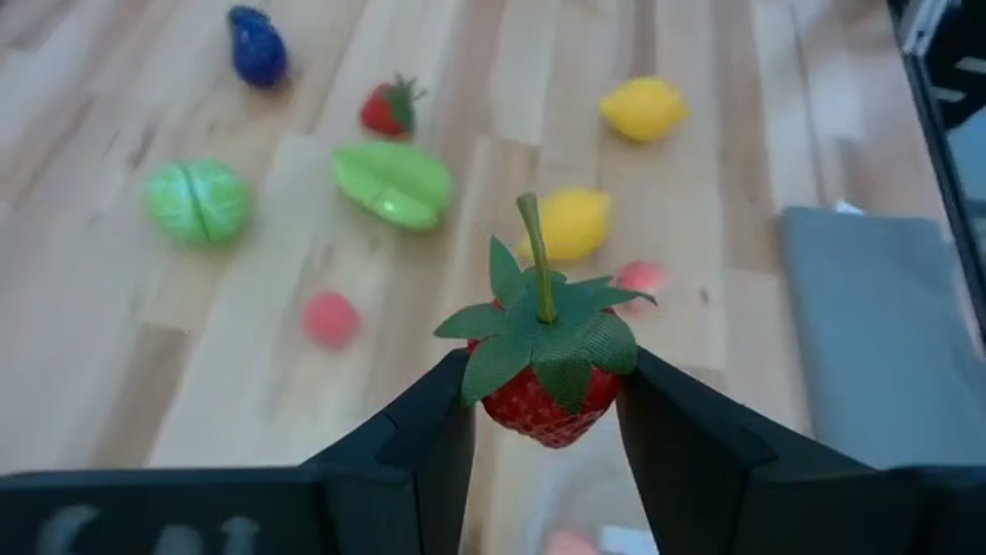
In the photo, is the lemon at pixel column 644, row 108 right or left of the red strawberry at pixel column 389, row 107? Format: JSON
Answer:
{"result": "right"}
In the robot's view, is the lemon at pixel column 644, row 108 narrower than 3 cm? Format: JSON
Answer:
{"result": false}
